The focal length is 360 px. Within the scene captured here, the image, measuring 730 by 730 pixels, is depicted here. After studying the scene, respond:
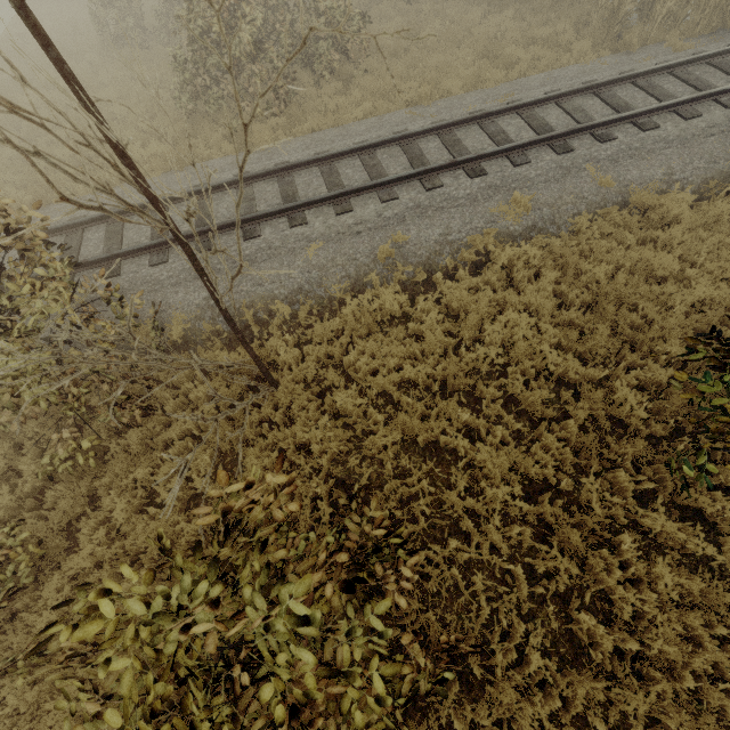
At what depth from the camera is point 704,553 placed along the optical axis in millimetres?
4840

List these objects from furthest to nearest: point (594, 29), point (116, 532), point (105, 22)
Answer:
point (105, 22)
point (594, 29)
point (116, 532)

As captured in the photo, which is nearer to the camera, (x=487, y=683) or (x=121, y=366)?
(x=487, y=683)

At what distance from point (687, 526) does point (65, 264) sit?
384 inches

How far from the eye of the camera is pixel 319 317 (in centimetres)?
739

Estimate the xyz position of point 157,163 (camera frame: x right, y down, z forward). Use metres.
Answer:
(-5.76, -5.61, 10.16)

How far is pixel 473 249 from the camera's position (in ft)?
23.8

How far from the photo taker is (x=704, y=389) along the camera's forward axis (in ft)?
11.1

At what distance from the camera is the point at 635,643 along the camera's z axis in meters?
4.25

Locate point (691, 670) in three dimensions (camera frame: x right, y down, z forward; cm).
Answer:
(358, 334, 400)

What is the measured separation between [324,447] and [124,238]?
6911mm

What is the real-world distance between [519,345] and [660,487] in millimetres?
2781

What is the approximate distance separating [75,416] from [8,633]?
9.82 feet

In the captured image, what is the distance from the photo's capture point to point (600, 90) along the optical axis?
30.2 feet

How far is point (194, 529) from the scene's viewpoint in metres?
5.39

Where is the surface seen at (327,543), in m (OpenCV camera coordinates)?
(-0.33, 1.58, 3.23)

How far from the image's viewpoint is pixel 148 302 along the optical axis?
750 cm

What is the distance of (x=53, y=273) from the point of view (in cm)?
543

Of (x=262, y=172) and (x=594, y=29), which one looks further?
(x=594, y=29)

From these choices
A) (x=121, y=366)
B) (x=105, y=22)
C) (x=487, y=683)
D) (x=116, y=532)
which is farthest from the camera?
(x=105, y=22)

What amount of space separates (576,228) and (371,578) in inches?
299

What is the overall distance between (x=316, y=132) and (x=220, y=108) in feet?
12.2

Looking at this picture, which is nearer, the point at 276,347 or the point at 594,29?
the point at 276,347
